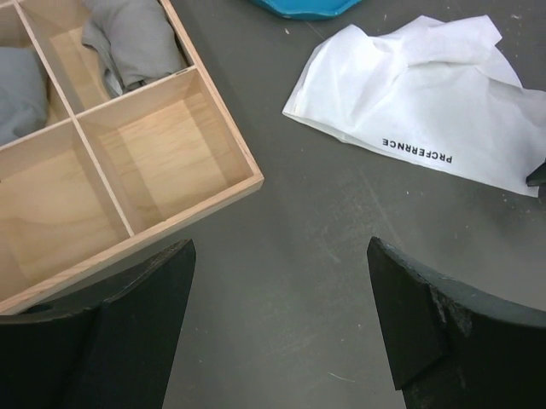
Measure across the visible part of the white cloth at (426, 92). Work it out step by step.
Physical size ≈ 15.3 cm
Edges: (407, 161), (447, 23)
Size in the image = √((447 - 407)² + (161 - 23)²) = 144 px
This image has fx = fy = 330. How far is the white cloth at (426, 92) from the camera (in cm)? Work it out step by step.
Distance from the camera = focal length · physical size / size in the image = 330 · 15.3 / 144 = 35.1 cm
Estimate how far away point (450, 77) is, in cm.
36.5
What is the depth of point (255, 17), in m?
0.347
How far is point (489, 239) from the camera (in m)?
0.346
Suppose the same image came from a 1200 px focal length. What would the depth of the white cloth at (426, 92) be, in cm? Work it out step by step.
Distance from the camera = focal length · physical size / size in the image = 1200 · 15.3 / 144 = 127.5 cm
